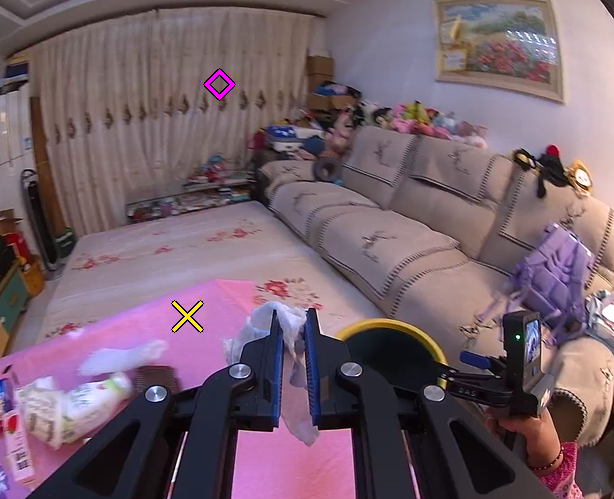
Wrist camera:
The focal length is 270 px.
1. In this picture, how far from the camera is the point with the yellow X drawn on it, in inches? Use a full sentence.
From the lens, the point with the yellow X drawn on it is about 17.4 in away.
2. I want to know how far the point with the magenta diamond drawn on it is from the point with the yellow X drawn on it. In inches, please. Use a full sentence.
Measured in 3D, the distance from the point with the magenta diamond drawn on it to the point with the yellow X drawn on it is 100.4 in.
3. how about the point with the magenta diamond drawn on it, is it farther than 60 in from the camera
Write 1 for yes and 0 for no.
1
